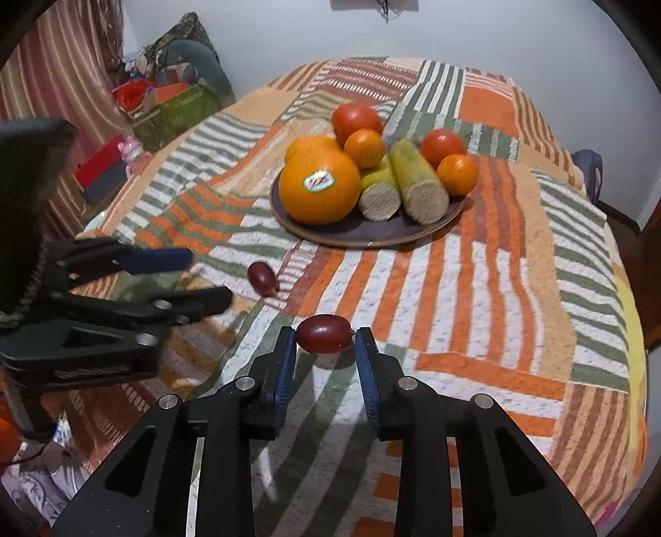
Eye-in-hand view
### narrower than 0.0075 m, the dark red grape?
no

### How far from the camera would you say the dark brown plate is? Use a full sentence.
The camera sees the dark brown plate at a depth of 0.189 m.

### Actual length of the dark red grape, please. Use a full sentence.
The object referred to as the dark red grape is roughly 0.028 m long.

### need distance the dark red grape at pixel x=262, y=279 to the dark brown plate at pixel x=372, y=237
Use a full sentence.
As the crow flies, the dark red grape to the dark brown plate is 0.086 m.

